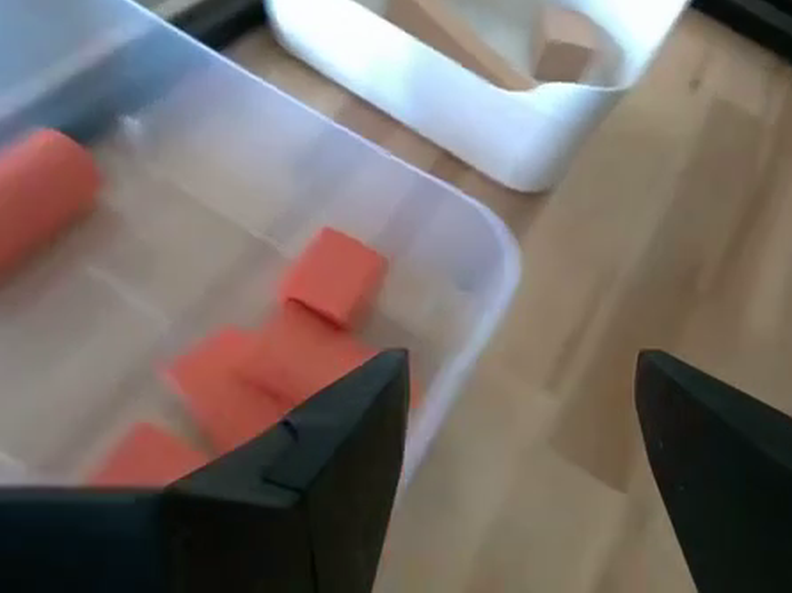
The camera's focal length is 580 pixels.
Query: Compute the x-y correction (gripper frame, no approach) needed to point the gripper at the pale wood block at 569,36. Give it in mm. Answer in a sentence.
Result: To center the pale wood block at 569,36 on the tool axis, the gripper moves 39 mm right and 74 mm up.
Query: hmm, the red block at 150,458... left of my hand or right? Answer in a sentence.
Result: Relative to the end effector, the red block at 150,458 falls on the left.
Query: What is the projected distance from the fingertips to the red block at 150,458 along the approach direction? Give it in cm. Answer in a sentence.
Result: Moving straight along its axis, the tool tip reaches the level of the red block at 150,458 after 4.1 cm.
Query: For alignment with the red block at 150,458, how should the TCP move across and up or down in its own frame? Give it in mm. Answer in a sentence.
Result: To center the red block at 150,458 on the tool axis, the gripper moves 106 mm left and 51 mm down.
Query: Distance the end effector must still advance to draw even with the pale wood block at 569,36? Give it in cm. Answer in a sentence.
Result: The remaining forward travel before the fingers are even with the pale wood block at 569,36 is 25.6 cm.
